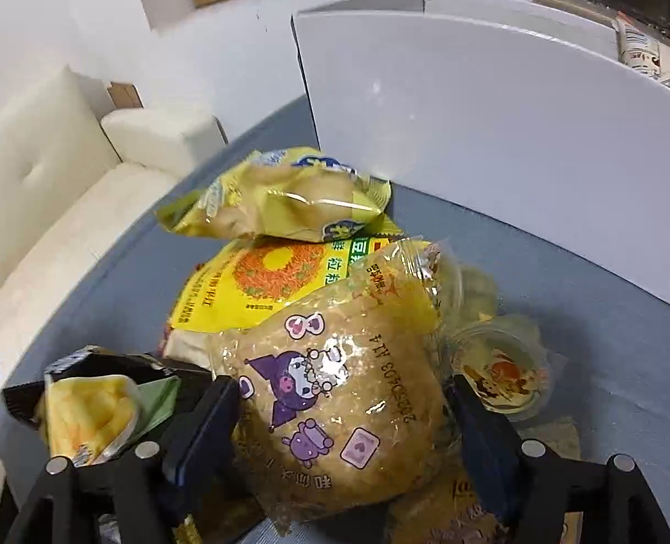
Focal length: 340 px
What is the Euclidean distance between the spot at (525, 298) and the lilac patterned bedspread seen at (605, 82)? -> I can't find the lilac patterned bedspread in this picture.
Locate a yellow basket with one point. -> I can't answer that: there isn't a yellow basket in the photo.
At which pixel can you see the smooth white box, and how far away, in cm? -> (510, 132), 14.6 cm
